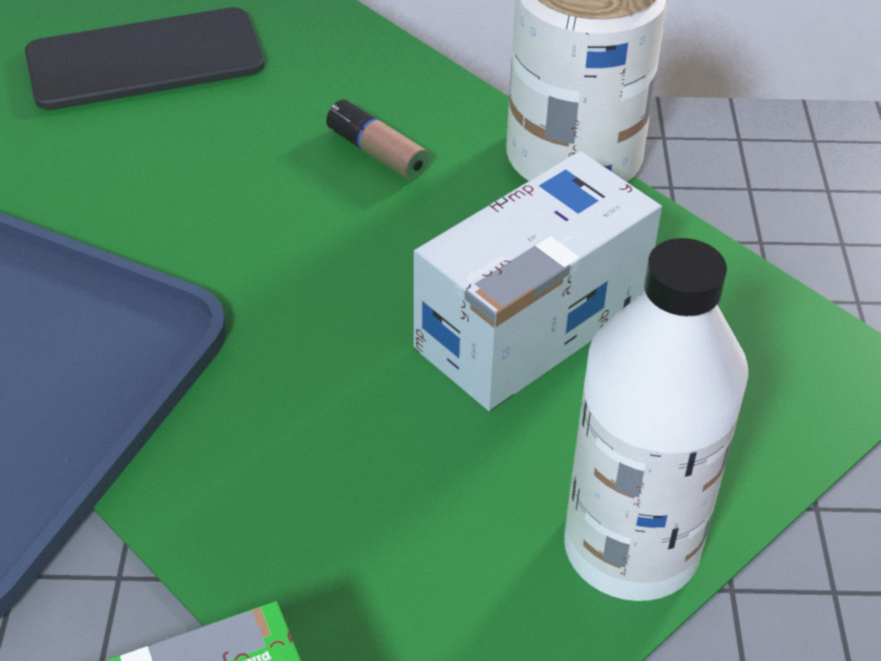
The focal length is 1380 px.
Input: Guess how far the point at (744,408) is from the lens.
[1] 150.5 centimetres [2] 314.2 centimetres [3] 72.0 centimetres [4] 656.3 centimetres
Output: [3] 72.0 centimetres
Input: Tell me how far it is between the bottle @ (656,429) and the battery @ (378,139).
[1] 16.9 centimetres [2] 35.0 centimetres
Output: [2] 35.0 centimetres
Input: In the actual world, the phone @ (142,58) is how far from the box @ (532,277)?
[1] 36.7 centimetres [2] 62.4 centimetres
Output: [1] 36.7 centimetres
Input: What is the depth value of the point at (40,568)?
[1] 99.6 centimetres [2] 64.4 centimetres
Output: [2] 64.4 centimetres
